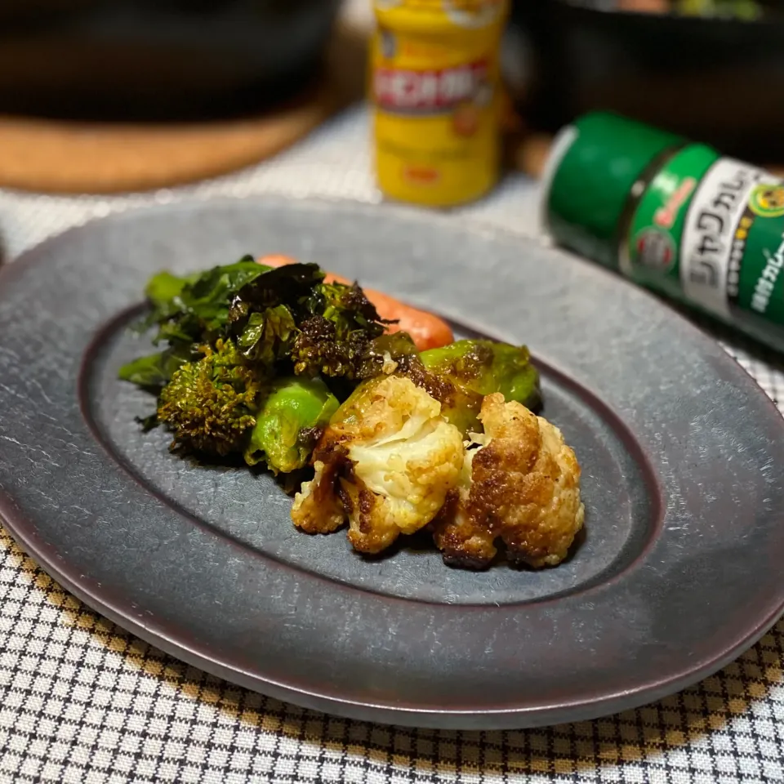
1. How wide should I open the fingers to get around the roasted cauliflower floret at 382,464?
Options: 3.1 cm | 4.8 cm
4.8 cm
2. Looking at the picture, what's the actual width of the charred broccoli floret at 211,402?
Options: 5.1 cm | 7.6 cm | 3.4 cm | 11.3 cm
3.4 cm
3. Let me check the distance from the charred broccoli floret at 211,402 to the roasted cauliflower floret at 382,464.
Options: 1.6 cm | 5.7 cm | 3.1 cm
5.7 cm
